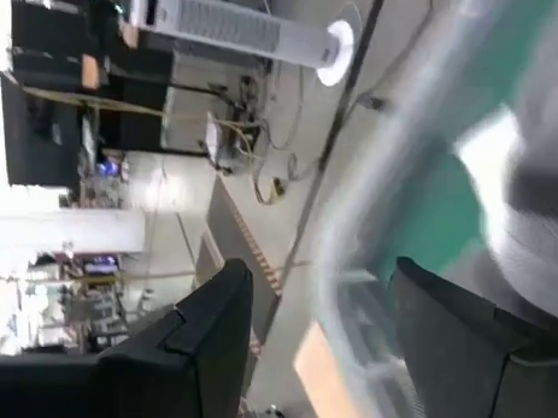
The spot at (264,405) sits 2370 mm from the camera.
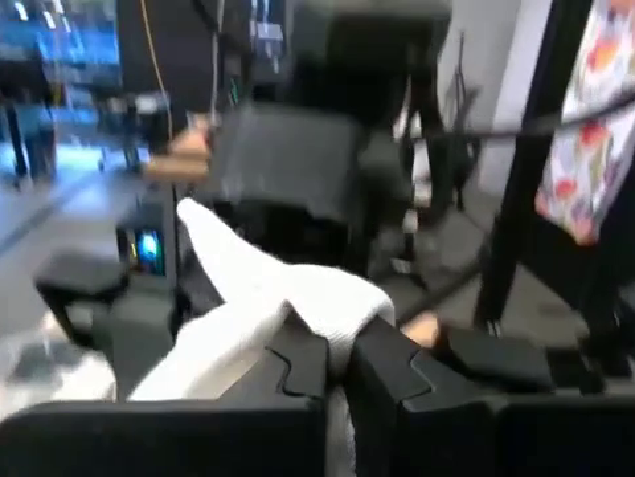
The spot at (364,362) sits 72 mm from the camera.
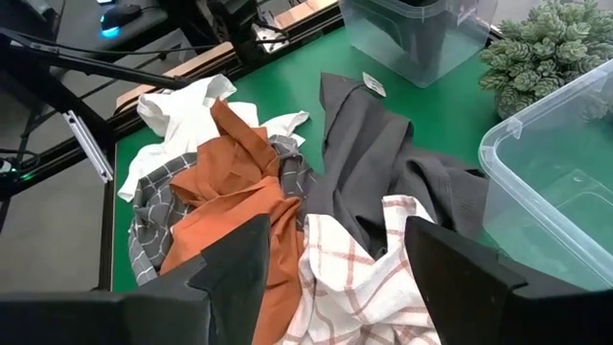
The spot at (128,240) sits 467 mm from the camera.
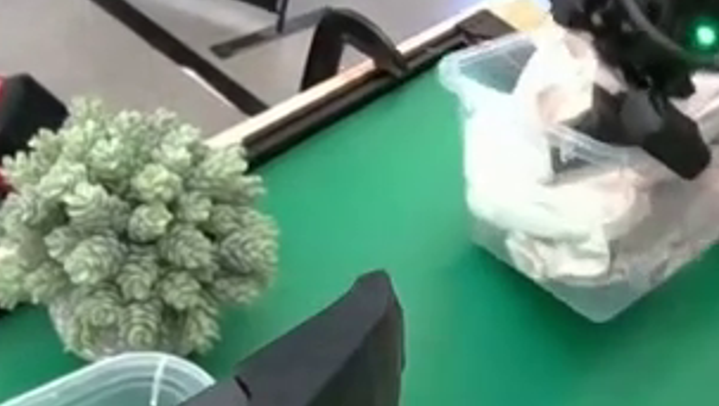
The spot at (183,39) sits 2035 mm from the camera.
